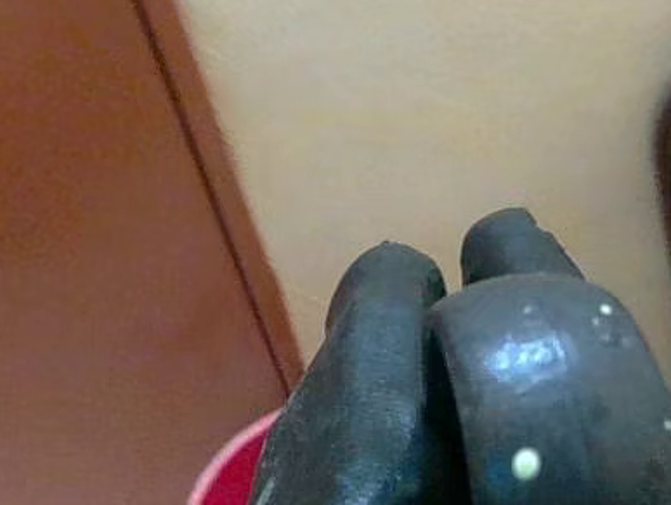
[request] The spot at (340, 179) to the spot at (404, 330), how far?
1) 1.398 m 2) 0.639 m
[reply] 2)
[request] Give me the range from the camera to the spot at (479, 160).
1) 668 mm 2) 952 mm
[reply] 1)
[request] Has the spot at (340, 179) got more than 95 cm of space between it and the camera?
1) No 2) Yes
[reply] 1)
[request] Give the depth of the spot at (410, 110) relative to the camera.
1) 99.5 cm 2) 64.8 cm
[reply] 2)
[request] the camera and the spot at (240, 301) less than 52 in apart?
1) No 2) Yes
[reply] 2)
